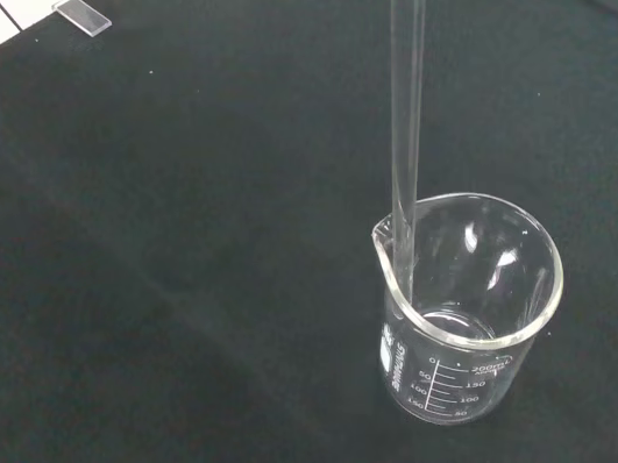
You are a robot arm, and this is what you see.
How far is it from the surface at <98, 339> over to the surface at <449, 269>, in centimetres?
18.2 centimetres.

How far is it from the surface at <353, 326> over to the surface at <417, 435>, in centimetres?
6.3 centimetres.

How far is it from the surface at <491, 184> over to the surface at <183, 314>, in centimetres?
19.1 centimetres.

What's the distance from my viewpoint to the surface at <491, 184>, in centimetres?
41.4 centimetres.

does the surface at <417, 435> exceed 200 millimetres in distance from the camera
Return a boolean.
True

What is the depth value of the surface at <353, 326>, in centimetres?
36.7 centimetres.

